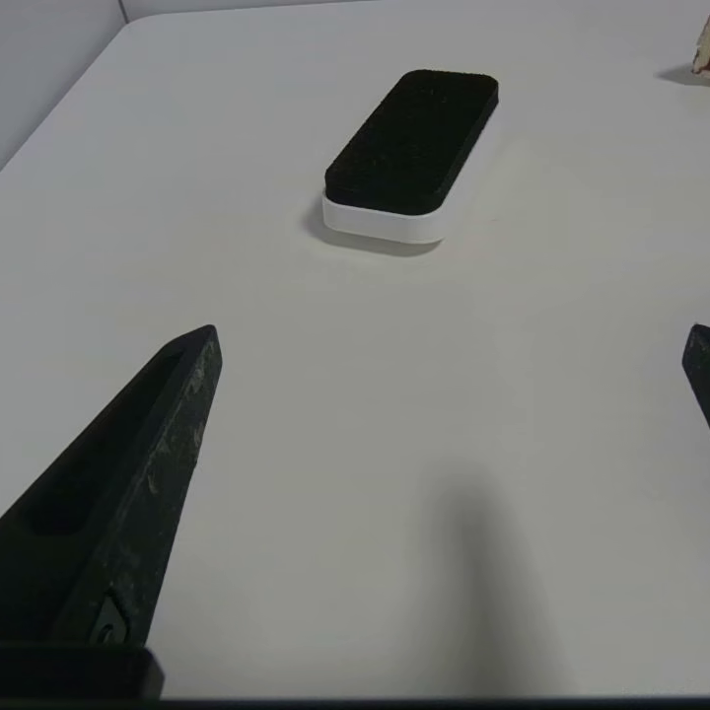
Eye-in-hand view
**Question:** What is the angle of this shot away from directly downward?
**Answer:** Roughly 45°

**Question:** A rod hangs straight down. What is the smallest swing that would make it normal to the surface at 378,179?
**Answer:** Roughly 10°

